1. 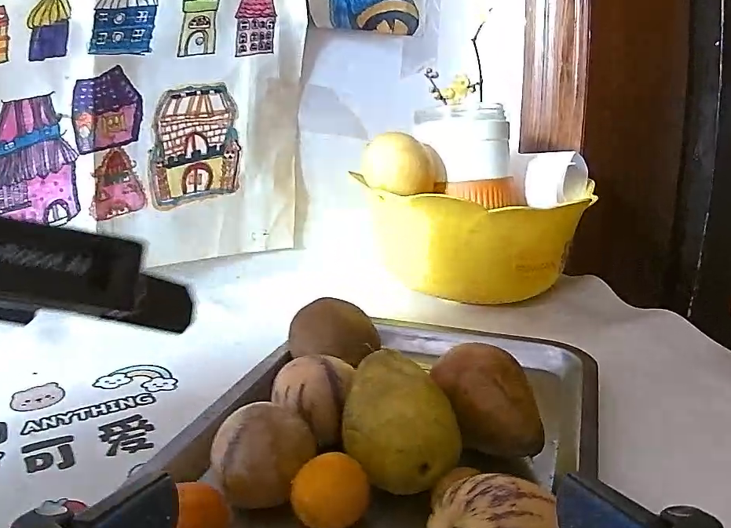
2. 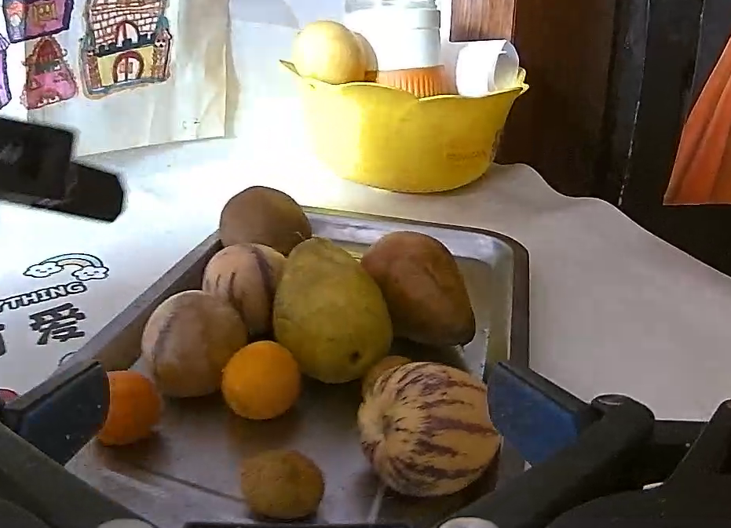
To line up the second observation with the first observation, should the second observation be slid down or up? down
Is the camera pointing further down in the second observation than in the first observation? yes
